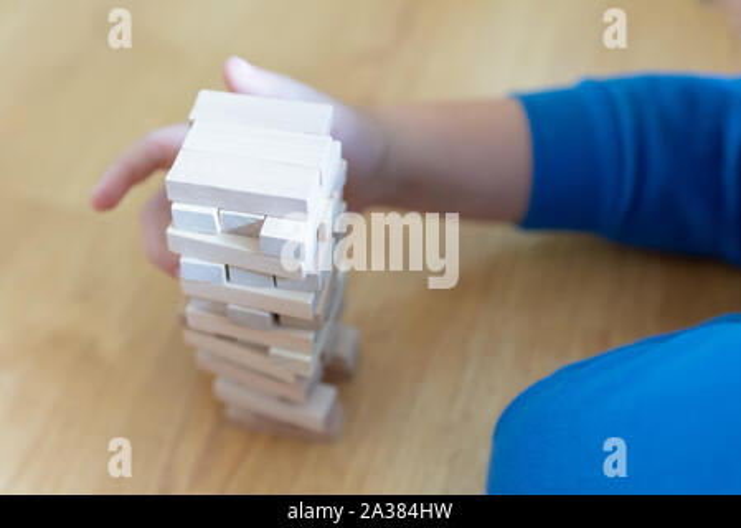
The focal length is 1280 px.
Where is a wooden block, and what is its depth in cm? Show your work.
Location: (243, 183)
Endpoints: (167, 175), (320, 193)
Apparent size = √((320 − 167)² + (193 − 175)²) = 154 px
True size ≈ 6.0 cm
Depth = focal length × true size ÷ apparent size = 1280 × 6.0 ÷ 154 = 49.9 cm
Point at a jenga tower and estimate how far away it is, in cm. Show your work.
Location: (264, 259)
Endpoints: (238, 94), (287, 434)
Apparent size = √((287 − 238)² + (434 − 94)²) = 344 px
True size ≈ 14.0 cm
Depth = focal length × true size ÷ apparent size = 1280 × 14.0 ÷ 344 = 52.1 cm
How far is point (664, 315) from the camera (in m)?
0.677
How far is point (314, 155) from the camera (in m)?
0.506
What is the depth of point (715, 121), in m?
0.684
